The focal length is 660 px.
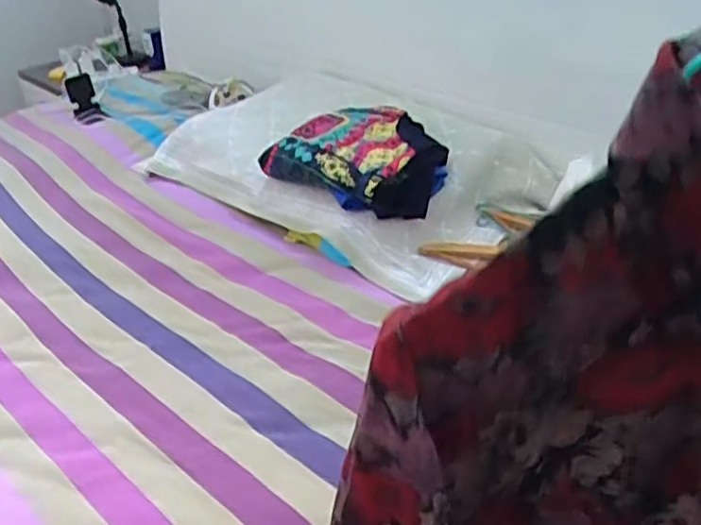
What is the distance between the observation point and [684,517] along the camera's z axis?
16.76 inches

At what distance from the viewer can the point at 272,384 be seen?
817 mm

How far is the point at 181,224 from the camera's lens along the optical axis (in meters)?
1.227

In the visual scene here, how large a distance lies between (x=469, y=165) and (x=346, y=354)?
0.483 metres

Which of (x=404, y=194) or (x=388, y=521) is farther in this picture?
(x=404, y=194)

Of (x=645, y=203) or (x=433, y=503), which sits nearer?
(x=645, y=203)

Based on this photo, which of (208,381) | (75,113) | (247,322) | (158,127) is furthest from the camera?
(75,113)

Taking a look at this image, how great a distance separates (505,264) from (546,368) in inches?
3.28

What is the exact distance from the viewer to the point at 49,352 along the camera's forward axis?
3.031ft

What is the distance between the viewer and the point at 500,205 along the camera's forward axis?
115.1cm

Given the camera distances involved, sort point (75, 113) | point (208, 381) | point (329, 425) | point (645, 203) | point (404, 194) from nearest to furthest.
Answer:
point (645, 203) → point (329, 425) → point (208, 381) → point (404, 194) → point (75, 113)

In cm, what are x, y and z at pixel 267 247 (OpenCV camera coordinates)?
(-13.9, -2.5, 111.7)

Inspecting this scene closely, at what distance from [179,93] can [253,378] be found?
1.192 meters

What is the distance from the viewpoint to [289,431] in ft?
2.449

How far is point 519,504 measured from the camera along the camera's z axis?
42.7cm

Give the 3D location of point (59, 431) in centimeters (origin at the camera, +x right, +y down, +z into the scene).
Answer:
(-34.1, 19.9, 77.9)

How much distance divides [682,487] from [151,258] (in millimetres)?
917

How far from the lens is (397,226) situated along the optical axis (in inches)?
40.77

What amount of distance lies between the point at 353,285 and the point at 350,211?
4.52 inches

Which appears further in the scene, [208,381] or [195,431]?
[208,381]

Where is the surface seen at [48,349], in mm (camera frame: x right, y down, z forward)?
(-423, 122, 930)

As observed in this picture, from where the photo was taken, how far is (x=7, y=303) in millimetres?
1049

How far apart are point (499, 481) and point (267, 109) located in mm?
1149
